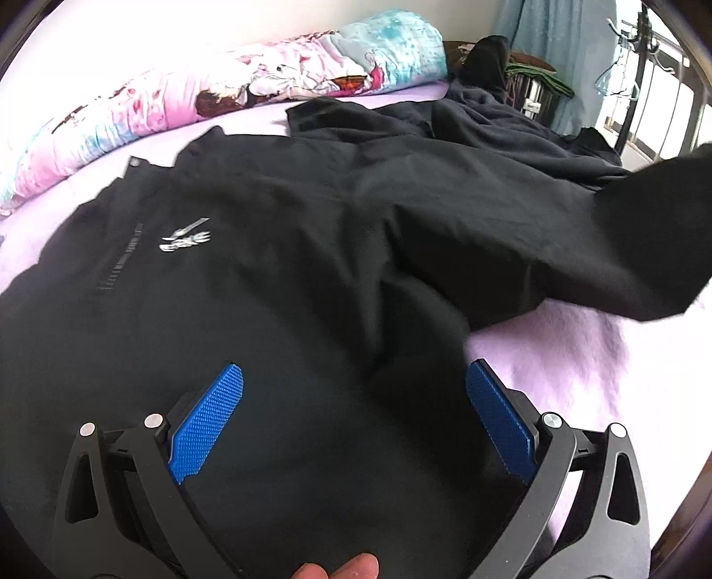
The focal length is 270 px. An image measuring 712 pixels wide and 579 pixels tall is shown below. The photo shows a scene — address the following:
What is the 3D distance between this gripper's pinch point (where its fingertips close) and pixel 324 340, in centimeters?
3.2

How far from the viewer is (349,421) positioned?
0.437 ft

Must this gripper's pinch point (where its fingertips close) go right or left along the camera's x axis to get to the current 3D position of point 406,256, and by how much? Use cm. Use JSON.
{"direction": "right", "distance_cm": 3.6}

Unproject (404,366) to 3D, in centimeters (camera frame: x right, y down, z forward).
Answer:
(2.8, 3.9, 14.2)

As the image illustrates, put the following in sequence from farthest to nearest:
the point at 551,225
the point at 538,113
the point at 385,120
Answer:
the point at 538,113, the point at 385,120, the point at 551,225

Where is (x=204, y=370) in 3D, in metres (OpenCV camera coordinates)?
(-0.089, 0.047, 0.145)

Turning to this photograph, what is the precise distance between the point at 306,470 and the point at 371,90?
0.808 m

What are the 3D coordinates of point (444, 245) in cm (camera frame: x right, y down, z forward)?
(6.0, -3.1, 17.1)

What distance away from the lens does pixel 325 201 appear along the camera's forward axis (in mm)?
198

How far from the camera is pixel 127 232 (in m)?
0.212

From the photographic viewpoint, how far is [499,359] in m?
0.171

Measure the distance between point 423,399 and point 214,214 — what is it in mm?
219

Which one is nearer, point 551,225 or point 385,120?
point 551,225

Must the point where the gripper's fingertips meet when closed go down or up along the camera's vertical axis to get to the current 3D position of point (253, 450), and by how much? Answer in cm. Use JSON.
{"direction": "down", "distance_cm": 4.8}

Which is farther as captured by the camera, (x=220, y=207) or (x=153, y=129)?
(x=153, y=129)

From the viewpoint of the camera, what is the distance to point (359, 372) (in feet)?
0.482

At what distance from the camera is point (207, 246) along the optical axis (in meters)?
0.200

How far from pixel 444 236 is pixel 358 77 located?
66.7cm

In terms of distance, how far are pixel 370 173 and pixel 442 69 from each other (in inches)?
29.03

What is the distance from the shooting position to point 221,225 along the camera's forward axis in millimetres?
209

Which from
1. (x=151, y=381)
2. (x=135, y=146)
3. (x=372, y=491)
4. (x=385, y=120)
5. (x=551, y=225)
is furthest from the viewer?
(x=135, y=146)

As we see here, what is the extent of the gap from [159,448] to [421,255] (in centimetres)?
17.1

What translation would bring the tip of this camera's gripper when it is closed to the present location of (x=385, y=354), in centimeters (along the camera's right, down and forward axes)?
(1.9, -0.1, 1.9)

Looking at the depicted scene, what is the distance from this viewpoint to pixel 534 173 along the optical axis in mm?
242

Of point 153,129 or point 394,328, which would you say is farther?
point 153,129

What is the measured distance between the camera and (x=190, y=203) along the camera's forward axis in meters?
0.228

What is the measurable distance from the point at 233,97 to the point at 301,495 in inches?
30.00
